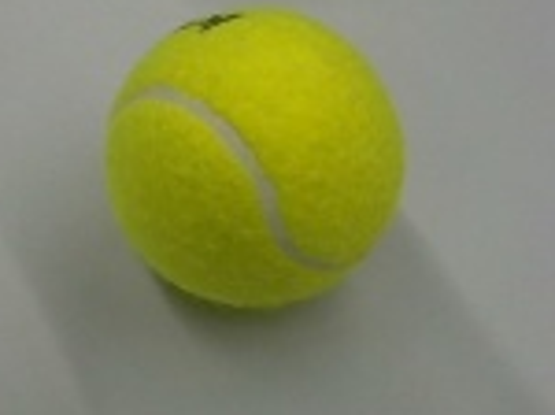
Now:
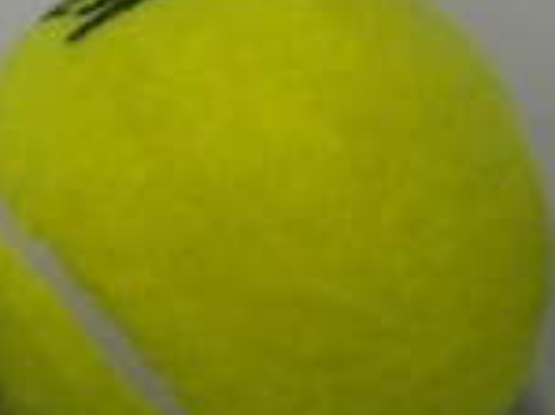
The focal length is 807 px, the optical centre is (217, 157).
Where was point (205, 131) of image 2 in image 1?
[271, 56]
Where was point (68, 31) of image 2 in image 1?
[198, 29]
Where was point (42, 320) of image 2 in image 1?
[197, 129]
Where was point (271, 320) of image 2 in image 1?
[299, 125]
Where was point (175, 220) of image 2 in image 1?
[261, 85]
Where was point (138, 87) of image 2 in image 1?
[241, 41]
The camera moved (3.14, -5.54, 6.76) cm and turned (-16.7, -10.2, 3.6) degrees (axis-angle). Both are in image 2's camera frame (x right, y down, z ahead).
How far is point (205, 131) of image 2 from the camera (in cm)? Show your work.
Same point in image 1: (271, 56)
Lens distortion: small
With the camera's turn undone = (271, 56) rotated by (16.7, 10.2, -3.6) degrees = (416, -216)
Parallax in y = -216 − 131 = -347 px
Pixels from centre = -216 − 157 = -373 px
Depth = (focal length × move down − pixels from centre × move ahead) / parallax = (807 × (-5.54) − (-373) × 6.76) / (-347) = (-4470.78 − (-2521.48)) / (-347) = -1949.3 / (-347) = 5.6 cm
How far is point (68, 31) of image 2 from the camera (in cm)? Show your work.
Same point in image 1: (198, 29)
Lens distortion: small
With the camera's turn undone = (198, 29) rotated by (16.7, 10.2, -3.6) degrees = (332, -238)
Parallax in y = -238 − 31 = -269 px
Pixels from centre = -238 − 157 = -395 px
Depth = (focal length × move down − pixels from centre × move ahead) / parallax = (807 × (-5.54) − (-395) × 6.76) / (-269) = (-4470.78 − (-2670.2)) / (-269) = -1800.58 / (-269) = 6.7 cm
